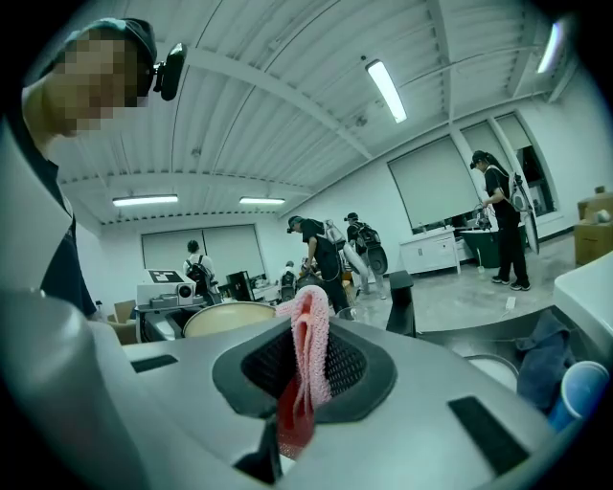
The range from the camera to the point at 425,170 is 2.38 m.
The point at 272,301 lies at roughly 3.77 m from the camera.
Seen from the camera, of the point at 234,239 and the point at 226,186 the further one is the point at 234,239.
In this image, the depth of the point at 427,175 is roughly 2.38 m.
